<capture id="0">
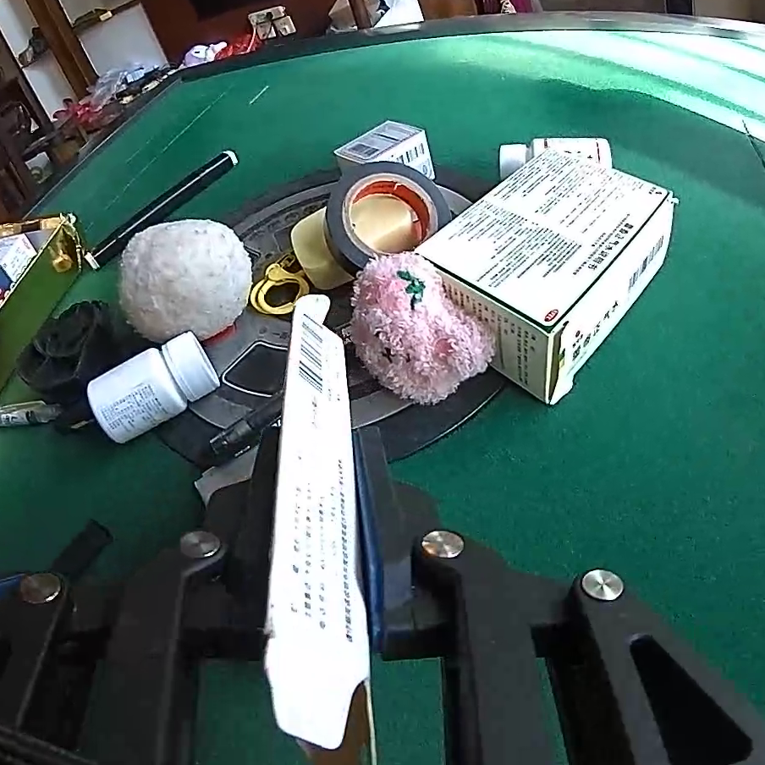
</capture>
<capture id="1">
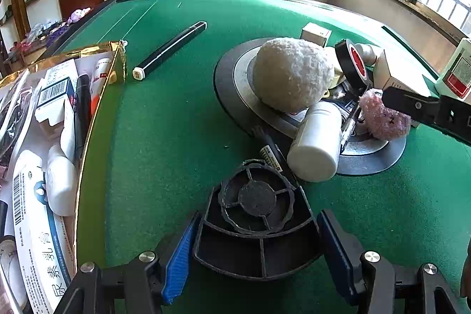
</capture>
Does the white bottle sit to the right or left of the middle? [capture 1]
right
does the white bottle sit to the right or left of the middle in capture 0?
left
